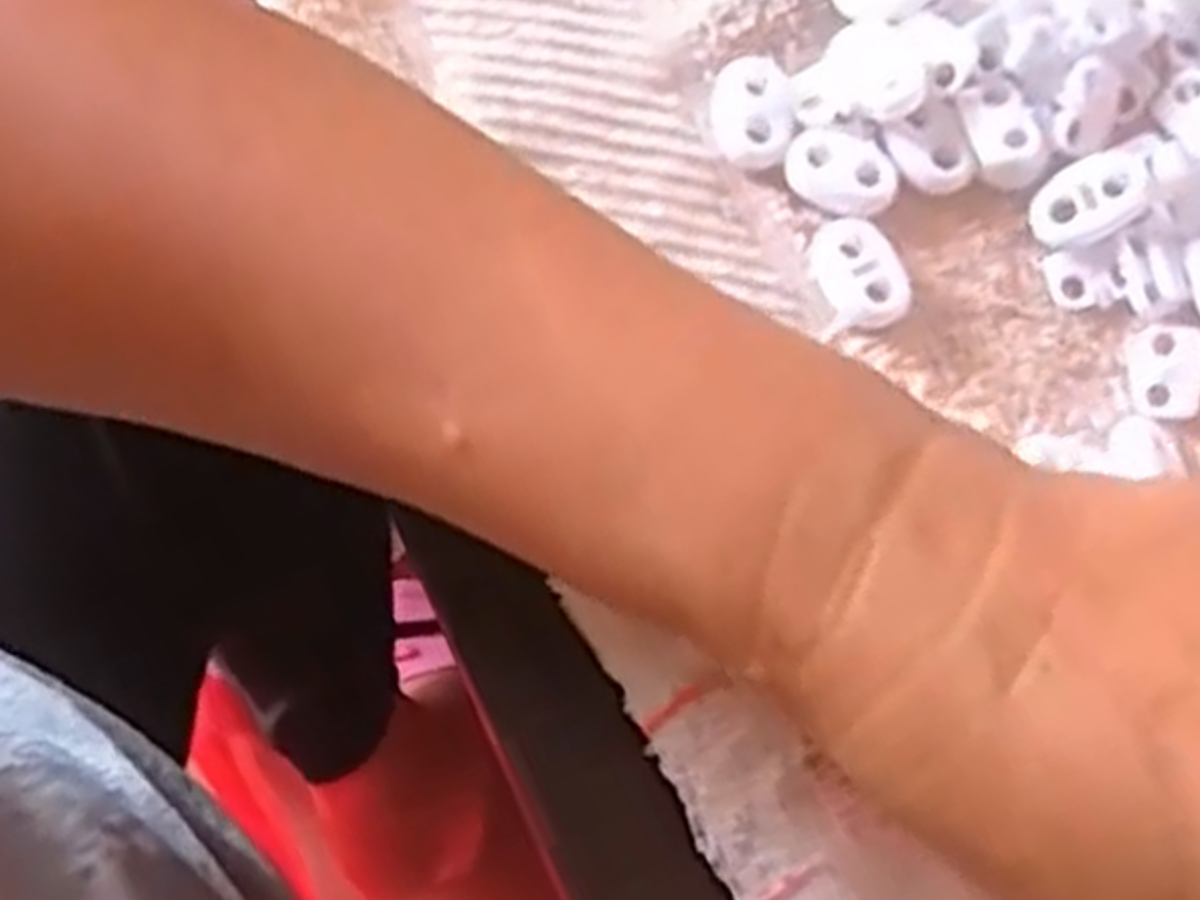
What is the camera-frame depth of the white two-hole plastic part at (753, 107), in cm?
29.2
